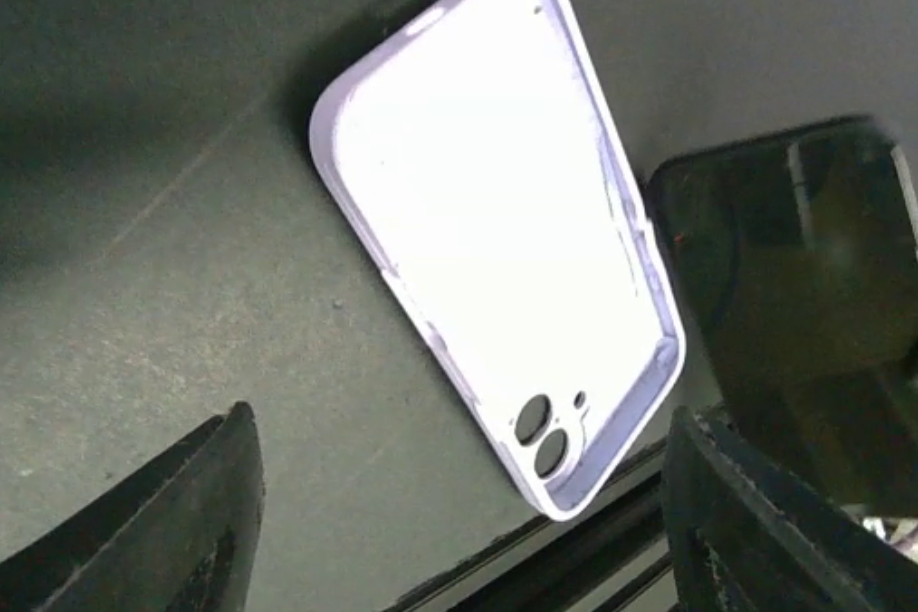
**For someone being photographed and looking back at this camera, is the black phone on their right or left?**
Left

**If the goal is to get the black phone farther from the photo's vertical midline, should I tap its left or right side?**
Left

